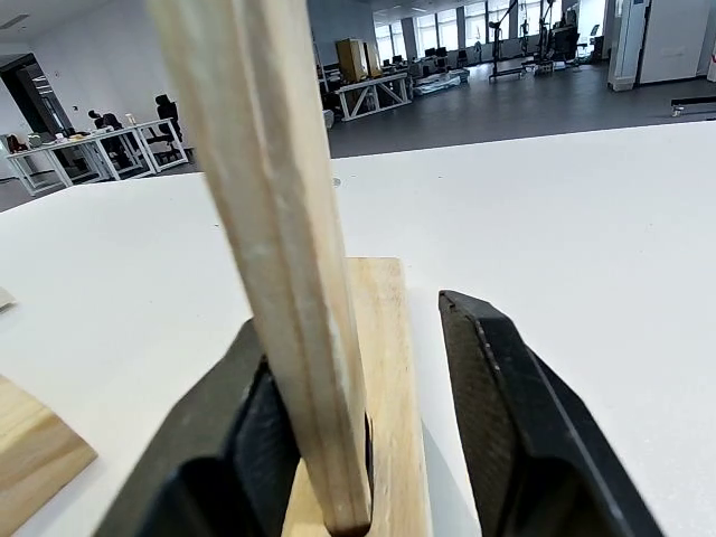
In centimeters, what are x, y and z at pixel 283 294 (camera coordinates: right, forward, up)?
(-1.5, 5.8, -0.2)

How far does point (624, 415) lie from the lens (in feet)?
0.395

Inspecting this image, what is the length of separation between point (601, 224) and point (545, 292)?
85 mm

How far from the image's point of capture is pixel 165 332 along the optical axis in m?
0.214

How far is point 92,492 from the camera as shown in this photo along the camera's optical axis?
13.0 cm

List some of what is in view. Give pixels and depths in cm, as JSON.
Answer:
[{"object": "thin crossbar", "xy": [270, 224], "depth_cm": 5.8}, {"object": "flat leg", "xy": [386, 337], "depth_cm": 13.5}]

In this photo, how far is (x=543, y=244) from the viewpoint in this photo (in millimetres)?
217

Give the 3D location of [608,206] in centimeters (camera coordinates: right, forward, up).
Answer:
(16.7, 24.1, 5.5)

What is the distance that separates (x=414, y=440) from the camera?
9.9 centimetres

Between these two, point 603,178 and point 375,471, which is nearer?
point 375,471

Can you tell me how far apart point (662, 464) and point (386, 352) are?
0.094 metres

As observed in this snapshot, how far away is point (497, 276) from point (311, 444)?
161 mm

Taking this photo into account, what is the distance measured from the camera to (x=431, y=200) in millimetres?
309

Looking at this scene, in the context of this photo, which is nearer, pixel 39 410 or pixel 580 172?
pixel 39 410

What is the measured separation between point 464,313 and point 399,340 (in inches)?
2.43

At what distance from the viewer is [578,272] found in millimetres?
189

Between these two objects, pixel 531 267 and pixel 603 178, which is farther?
pixel 603 178

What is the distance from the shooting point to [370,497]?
0.084m
